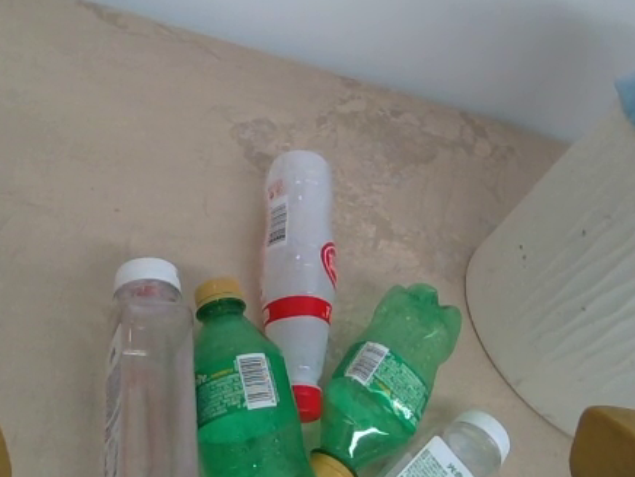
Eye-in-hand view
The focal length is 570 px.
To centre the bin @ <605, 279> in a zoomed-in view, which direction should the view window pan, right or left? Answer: Right
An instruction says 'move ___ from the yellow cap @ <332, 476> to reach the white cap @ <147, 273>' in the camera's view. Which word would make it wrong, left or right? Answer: Right
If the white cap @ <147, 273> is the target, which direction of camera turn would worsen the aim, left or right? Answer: Right
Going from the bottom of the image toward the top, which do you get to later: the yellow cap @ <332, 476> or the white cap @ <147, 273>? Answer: The white cap
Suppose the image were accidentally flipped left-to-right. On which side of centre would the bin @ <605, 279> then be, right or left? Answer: Left
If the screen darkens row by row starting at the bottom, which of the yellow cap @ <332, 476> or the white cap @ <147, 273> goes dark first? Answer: The yellow cap
